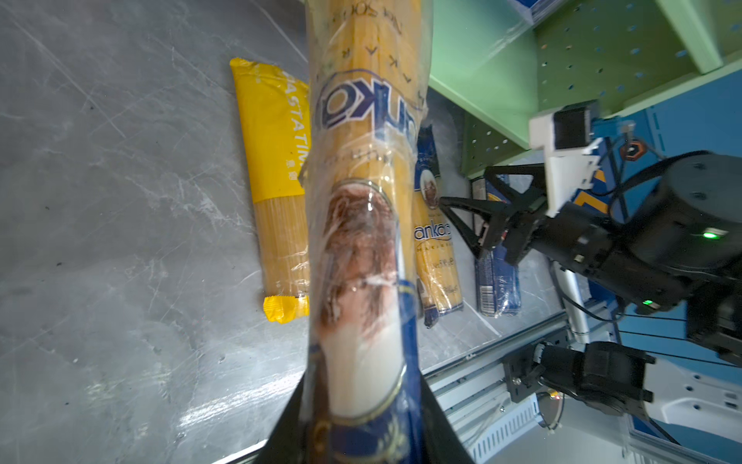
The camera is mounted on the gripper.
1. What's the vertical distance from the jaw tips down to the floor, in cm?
21.8 cm
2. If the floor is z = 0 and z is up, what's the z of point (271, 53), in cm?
0.0 cm
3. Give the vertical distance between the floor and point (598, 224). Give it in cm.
19.9 cm
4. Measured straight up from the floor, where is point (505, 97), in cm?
12.6 cm
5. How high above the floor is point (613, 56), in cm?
20.9 cm
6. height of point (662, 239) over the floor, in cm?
24.4 cm
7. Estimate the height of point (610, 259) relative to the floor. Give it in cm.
20.5 cm
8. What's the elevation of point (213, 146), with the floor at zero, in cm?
0.0 cm
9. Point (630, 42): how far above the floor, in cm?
22.4 cm
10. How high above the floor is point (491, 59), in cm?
12.6 cm
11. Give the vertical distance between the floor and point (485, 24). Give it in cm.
12.6 cm
